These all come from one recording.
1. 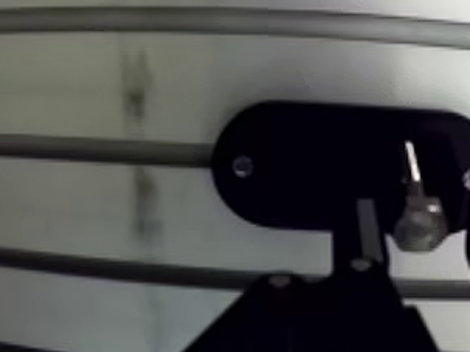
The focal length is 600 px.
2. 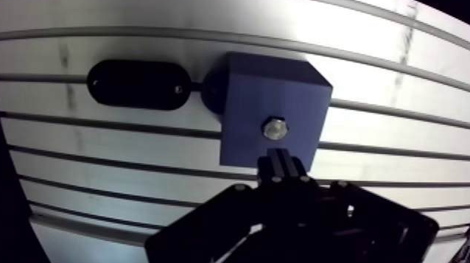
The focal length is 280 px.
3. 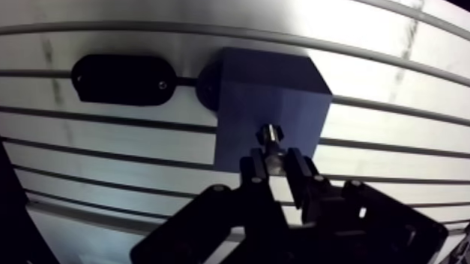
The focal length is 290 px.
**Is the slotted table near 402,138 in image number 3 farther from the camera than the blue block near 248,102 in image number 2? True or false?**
True

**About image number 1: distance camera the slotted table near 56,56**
8.6 in

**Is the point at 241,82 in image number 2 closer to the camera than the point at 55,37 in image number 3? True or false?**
True

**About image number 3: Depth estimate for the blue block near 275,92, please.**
7.2 in

